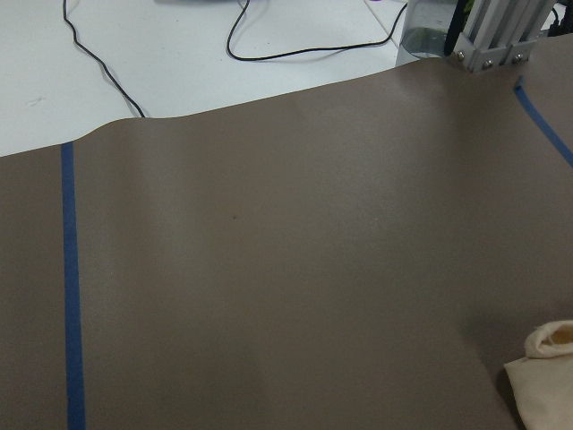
From the viewpoint of this photo, the spot at pixel x=153, y=380 is 25.3cm away.
Comparing the spot at pixel x=250, y=276 and the spot at pixel x=149, y=141, the smaller distance from the camera belongs to the spot at pixel x=250, y=276.
Seen from the camera, the spot at pixel x=384, y=96 lies at a depth of 38.2cm.
Measured from the camera, the spot at pixel x=254, y=141 is 35.5cm away.
In this image, the depth of the spot at pixel x=236, y=239 is roughly 30.5cm.
The estimated depth of the spot at pixel x=536, y=203 from the camera is 31.9cm.
The real-world distance between the spot at pixel x=536, y=203 and the spot at pixel x=250, y=276 is approximately 22.5cm.
Measured point to point, the spot at pixel x=149, y=141 and the spot at pixel x=384, y=96 are 21.4cm apart.
